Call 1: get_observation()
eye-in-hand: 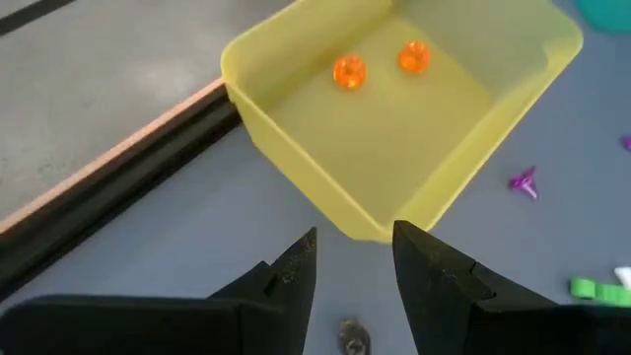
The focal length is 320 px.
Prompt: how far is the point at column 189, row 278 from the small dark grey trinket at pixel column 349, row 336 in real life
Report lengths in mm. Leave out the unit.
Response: 95

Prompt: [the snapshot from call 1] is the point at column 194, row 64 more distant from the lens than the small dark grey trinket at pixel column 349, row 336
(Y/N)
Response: Y

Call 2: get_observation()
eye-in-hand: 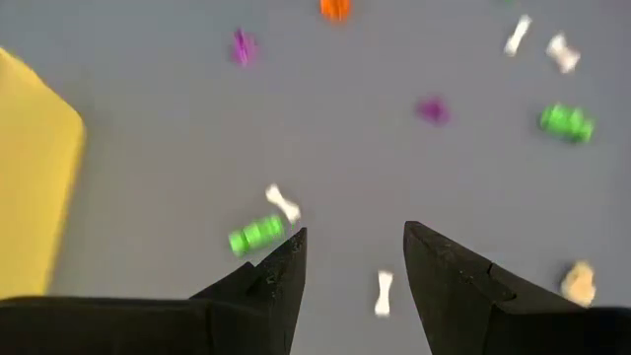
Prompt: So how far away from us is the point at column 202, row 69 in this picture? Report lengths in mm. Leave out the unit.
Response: 233

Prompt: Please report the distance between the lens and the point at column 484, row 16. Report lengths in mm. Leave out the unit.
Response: 247

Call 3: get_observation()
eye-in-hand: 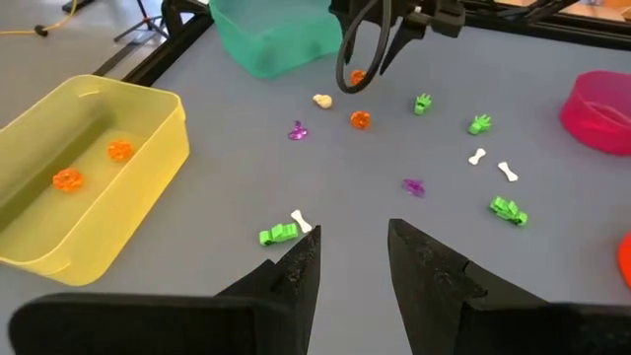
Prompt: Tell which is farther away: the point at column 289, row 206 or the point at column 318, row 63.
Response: point at column 318, row 63

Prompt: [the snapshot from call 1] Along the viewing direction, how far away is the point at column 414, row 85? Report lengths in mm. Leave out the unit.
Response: 241

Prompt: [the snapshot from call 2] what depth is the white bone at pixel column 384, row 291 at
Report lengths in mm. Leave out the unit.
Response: 201

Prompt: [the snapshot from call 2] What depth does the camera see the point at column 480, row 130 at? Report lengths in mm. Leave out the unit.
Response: 227

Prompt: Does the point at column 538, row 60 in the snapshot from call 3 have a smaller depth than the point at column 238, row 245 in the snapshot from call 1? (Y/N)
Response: N

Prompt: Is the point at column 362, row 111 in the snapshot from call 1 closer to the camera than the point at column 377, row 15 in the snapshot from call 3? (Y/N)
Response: Y

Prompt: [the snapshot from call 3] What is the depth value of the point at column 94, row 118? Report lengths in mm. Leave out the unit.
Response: 348

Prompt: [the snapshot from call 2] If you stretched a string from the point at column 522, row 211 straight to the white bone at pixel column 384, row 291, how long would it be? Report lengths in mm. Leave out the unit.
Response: 110

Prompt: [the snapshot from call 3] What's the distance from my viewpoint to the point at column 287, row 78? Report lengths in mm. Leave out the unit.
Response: 444

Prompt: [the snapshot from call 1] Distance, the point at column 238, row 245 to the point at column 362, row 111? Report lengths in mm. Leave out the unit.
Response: 123

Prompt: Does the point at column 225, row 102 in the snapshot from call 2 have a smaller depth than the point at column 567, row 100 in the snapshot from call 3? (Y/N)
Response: Y

